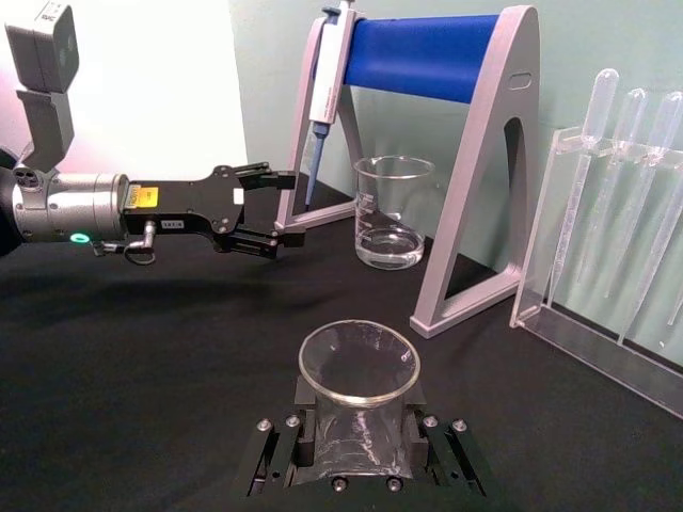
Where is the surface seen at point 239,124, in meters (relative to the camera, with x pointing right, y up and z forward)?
(-0.238, 0.316, 1.003)

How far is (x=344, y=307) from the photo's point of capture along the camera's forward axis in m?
0.43

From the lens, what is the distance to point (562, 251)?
1.199ft

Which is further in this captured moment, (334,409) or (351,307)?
(351,307)

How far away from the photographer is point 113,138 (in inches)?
35.01

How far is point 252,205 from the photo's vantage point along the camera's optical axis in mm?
698

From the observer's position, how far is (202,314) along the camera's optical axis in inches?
16.69

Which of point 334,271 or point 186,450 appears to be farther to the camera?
point 334,271

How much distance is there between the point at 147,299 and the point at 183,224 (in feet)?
0.47

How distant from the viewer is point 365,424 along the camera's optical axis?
142mm

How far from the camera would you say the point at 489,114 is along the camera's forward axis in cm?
32.2

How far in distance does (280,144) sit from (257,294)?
515 millimetres

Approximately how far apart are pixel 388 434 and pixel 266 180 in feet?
0.99

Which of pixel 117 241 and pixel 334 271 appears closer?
pixel 117 241

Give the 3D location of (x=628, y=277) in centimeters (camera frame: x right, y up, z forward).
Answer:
(25.6, -1.9, 36.9)

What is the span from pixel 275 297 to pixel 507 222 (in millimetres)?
269

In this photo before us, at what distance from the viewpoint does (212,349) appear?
1.235 ft
